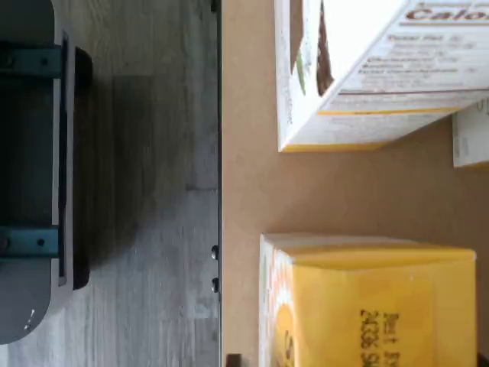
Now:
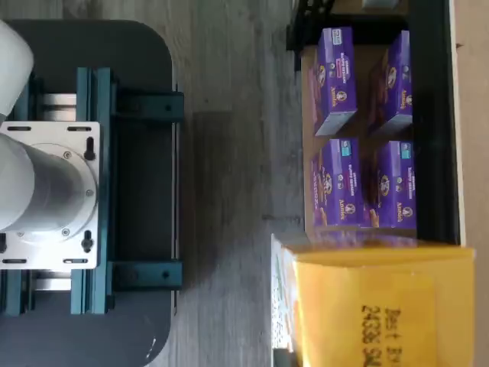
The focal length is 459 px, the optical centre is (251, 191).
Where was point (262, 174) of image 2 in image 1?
[185, 143]
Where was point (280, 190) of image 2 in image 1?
[204, 160]
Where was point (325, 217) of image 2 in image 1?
hidden
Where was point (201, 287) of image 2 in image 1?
[119, 260]
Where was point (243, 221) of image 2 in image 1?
[165, 192]
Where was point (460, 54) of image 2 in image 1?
out of view
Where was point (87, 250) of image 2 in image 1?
out of view
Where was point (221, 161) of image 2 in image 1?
[141, 129]
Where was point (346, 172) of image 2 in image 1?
hidden
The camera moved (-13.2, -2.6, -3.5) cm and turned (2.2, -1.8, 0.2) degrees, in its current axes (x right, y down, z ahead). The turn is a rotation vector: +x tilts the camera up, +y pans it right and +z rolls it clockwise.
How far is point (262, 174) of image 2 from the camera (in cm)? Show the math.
Match in image 1: (185, 143)
Lens distortion: small
With the camera's turn undone = (185, 143) rotated by (-2.2, 1.8, -0.2) degrees = (200, 161)
Shift in x = 200 - 262 = -62 px
Pixels from centre = 200 - 251 = -51 px
Depth = (focal length * move right - pixels from centre * move ahead) / shift = (459 * (-13.2) - (-51) * (-3.5)) / (-62) = (-6058.8 - 178.5) / (-62) = -6237.3 / (-62) = 100.6 cm
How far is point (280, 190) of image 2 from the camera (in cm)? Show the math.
Match in image 1: (204, 160)
Lens distortion: small
With the camera's turn undone = (204, 160) rotated by (-2.2, 1.8, -0.2) degrees = (219, 178)
Shift in x = 219 - 280 = -61 px
Pixels from centre = 219 - 251 = -32 px
Depth = (focal length * move right - pixels from centre * move ahead) / shift = (459 * (-13.2) - (-32) * (-3.5)) / (-61) = (-6058.8 - 112) / (-61) = -6170.8 / (-61) = 101.2 cm
